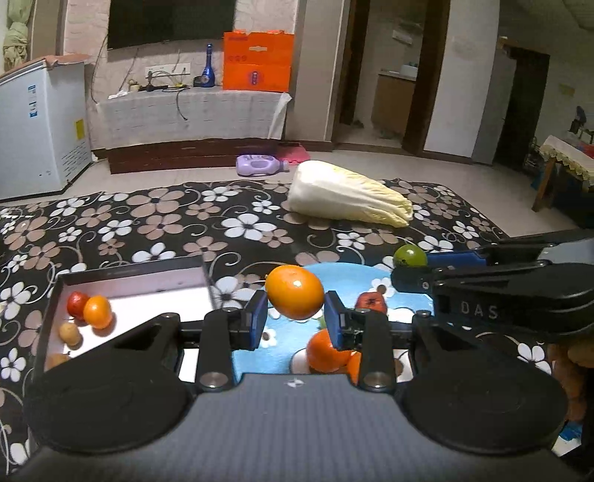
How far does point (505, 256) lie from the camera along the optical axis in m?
0.15

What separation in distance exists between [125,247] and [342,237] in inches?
12.39

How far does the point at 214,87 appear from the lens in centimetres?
160.3

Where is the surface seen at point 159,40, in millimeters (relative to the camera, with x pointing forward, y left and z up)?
(1427, 963, 1354)

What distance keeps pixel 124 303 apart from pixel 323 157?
81.33 inches

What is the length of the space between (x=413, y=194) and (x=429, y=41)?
2.47m

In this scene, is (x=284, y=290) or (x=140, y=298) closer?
(x=284, y=290)

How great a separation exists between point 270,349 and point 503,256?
204 millimetres

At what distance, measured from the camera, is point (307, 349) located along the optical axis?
21.7cm

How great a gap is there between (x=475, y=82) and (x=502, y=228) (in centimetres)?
175.1

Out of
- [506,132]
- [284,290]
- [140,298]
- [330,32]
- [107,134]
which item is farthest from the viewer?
[506,132]

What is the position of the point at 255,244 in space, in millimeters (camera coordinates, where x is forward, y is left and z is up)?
(371, 55, -16)

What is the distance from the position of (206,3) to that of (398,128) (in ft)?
7.96

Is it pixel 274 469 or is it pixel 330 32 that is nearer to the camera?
pixel 274 469

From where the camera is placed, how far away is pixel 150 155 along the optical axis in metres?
1.57

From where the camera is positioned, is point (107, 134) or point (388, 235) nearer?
point (388, 235)

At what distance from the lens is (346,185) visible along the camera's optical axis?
404 millimetres

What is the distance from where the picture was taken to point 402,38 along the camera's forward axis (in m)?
2.73

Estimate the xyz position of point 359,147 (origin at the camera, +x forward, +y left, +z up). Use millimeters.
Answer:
(2491, -597, 805)

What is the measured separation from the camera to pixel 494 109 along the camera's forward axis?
242.3cm

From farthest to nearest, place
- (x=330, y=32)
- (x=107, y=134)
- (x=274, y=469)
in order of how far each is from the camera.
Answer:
(x=330, y=32) → (x=107, y=134) → (x=274, y=469)

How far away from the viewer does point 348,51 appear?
5.993ft

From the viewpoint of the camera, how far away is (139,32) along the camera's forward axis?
4.356 ft
